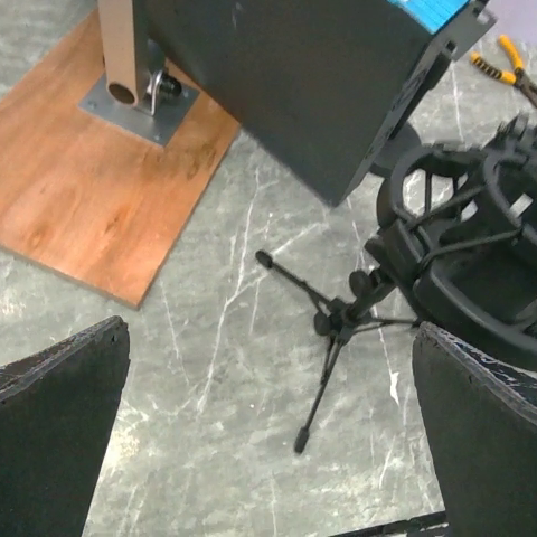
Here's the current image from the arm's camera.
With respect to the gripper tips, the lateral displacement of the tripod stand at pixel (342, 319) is 2.1 in right.
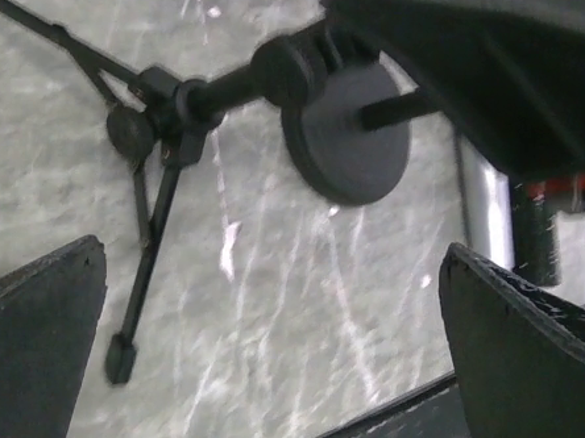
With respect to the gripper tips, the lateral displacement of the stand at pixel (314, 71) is 0.4 in right.
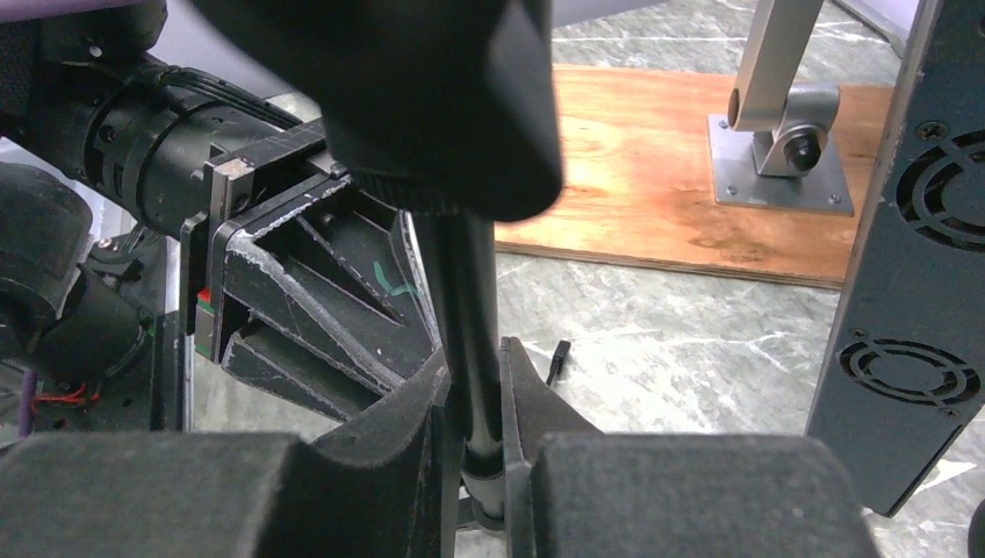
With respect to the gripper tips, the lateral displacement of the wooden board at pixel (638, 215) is 4.3 in right.
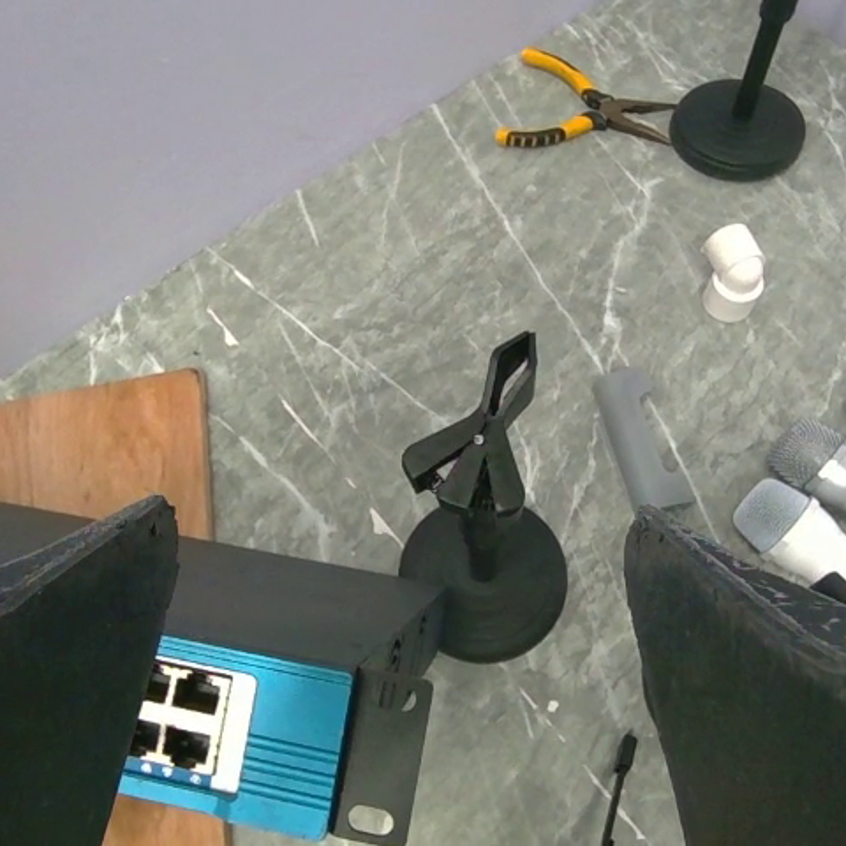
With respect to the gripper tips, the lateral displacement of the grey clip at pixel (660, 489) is 6.1 in right.
